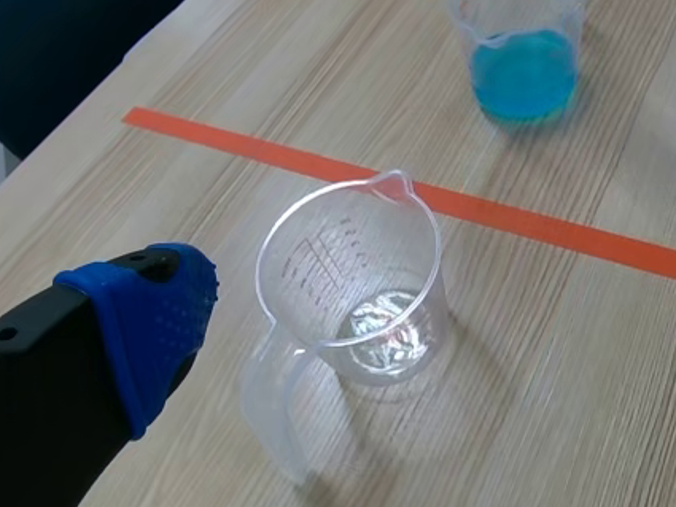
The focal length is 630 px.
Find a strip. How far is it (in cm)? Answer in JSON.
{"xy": [657, 259], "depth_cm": 36.3}
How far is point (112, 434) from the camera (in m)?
0.09
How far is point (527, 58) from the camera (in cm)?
39.7
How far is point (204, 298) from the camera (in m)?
0.11
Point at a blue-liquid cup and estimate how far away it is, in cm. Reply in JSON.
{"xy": [516, 2], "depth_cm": 45.8}
